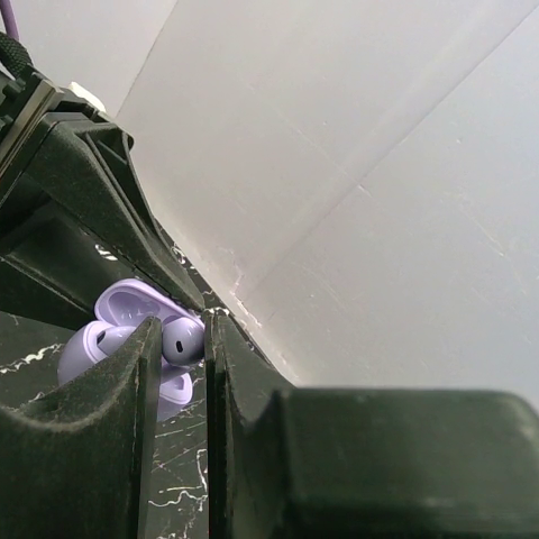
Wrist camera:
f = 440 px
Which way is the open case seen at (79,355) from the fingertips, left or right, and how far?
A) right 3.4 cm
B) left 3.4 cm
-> B
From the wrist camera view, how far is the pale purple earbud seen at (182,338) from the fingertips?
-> 0.5 cm
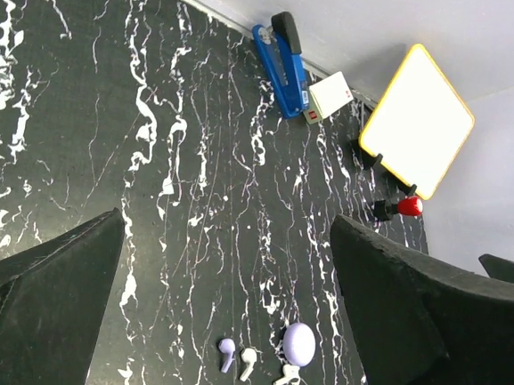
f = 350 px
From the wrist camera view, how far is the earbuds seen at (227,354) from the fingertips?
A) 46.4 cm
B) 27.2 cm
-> B
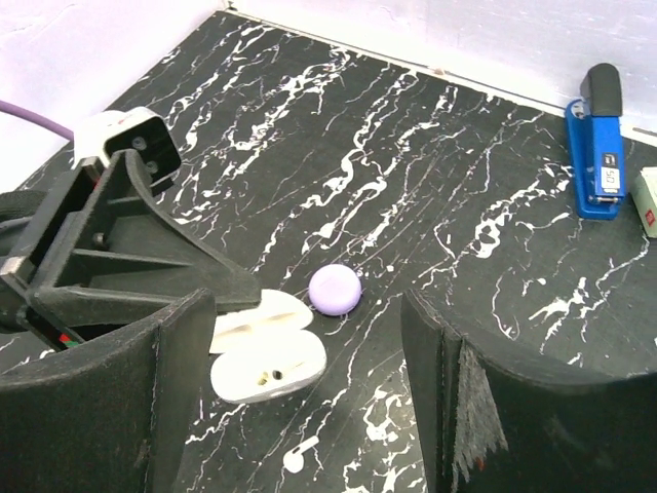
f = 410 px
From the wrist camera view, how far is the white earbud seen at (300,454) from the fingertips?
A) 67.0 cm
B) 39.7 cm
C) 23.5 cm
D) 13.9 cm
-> C
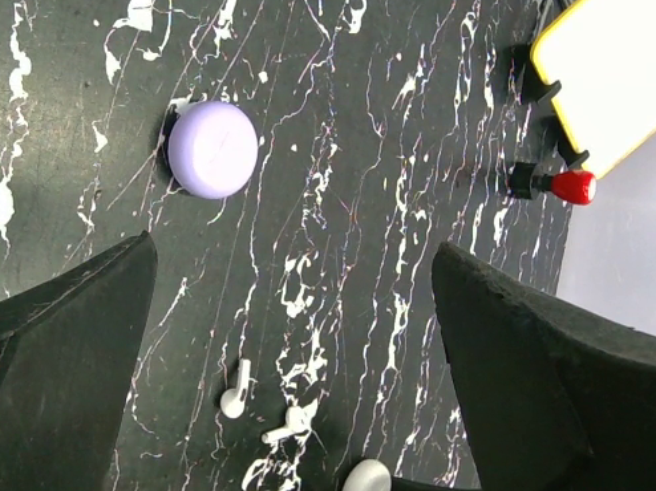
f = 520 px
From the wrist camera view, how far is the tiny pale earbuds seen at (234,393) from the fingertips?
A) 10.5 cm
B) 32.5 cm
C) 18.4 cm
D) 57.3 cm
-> C
